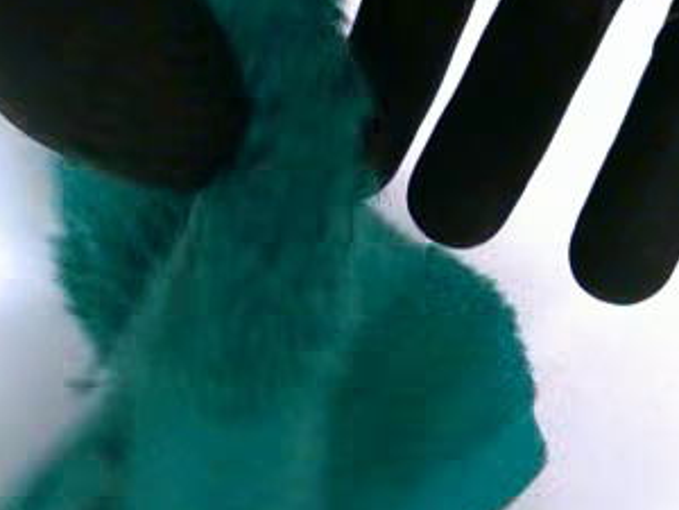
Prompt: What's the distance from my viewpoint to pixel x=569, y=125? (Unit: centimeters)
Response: Pixel x=569, y=125 sits about 33.6 centimeters away.

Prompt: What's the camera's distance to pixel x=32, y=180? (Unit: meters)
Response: Close to 0.227 meters.

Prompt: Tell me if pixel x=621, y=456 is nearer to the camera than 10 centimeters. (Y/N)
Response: N.

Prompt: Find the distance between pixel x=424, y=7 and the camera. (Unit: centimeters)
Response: Around 14.5 centimeters.

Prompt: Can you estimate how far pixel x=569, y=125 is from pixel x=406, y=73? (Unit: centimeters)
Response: That's roughly 20.2 centimeters.

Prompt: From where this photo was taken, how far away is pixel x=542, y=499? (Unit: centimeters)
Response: Roughly 25.7 centimeters.

